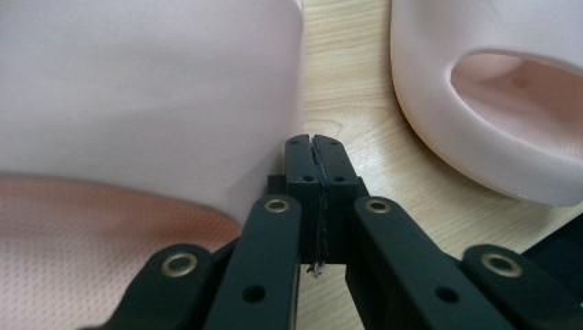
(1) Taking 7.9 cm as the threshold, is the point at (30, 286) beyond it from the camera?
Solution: Yes.
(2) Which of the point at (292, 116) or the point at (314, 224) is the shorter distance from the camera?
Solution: The point at (314, 224).
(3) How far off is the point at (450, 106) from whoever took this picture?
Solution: 14.3 cm.
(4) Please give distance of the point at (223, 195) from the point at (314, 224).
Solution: 3.9 cm.
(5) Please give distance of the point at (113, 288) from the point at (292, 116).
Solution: 10.2 cm.
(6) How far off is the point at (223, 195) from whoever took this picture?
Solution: 10.7 cm.
